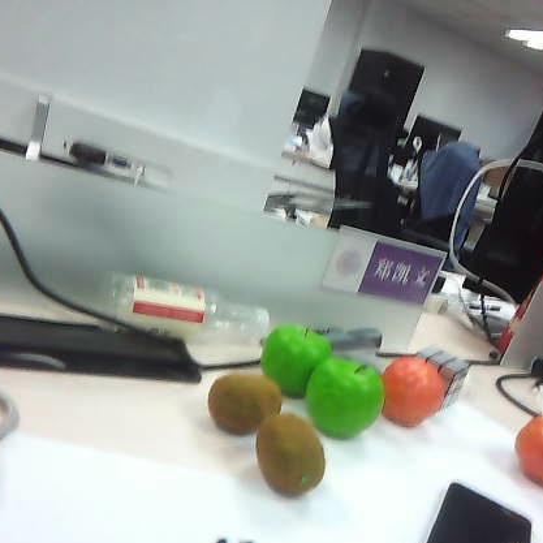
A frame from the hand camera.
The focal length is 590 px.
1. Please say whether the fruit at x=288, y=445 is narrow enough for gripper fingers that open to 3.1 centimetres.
No
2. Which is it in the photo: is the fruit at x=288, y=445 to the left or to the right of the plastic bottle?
right
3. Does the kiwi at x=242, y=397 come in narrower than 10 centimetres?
Yes
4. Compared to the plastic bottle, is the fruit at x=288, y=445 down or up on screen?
down
